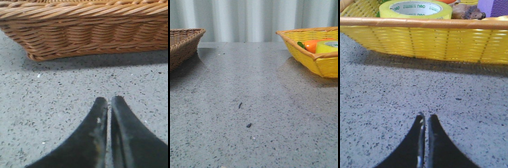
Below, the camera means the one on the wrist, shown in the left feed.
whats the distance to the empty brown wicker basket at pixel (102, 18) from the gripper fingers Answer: Approximately 97mm.
